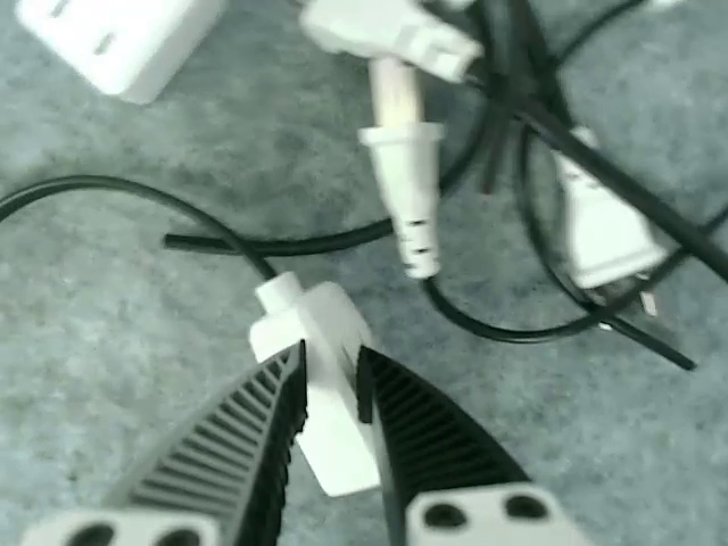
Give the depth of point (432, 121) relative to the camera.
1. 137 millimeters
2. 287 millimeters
1. 137 millimeters

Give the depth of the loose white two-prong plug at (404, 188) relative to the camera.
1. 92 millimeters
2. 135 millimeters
2. 135 millimeters

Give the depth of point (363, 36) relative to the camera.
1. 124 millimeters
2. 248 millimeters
1. 124 millimeters

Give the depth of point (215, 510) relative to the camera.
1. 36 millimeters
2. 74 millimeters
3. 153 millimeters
2. 74 millimeters

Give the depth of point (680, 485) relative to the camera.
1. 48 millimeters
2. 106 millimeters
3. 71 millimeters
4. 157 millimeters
4. 157 millimeters

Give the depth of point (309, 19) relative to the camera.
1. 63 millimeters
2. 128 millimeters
2. 128 millimeters

